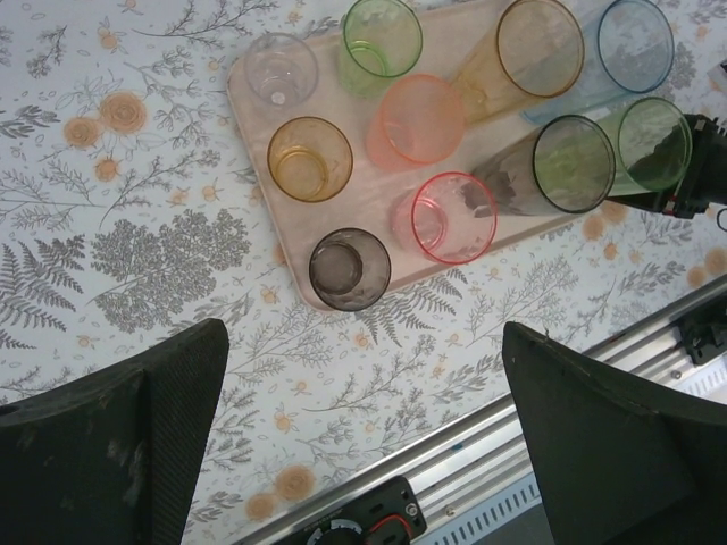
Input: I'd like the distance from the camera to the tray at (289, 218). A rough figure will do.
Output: 453 mm
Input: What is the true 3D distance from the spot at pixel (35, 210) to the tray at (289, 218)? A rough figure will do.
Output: 229 mm
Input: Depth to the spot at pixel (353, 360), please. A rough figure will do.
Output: 477 mm
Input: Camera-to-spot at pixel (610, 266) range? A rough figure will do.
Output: 553 mm
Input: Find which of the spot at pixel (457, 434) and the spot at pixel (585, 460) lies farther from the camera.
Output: the spot at pixel (457, 434)
